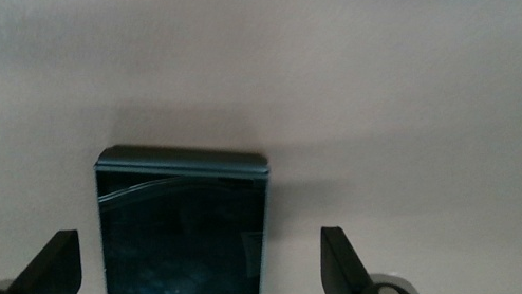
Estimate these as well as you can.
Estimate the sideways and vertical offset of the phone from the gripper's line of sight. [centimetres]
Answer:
left 0.8, up 0.8
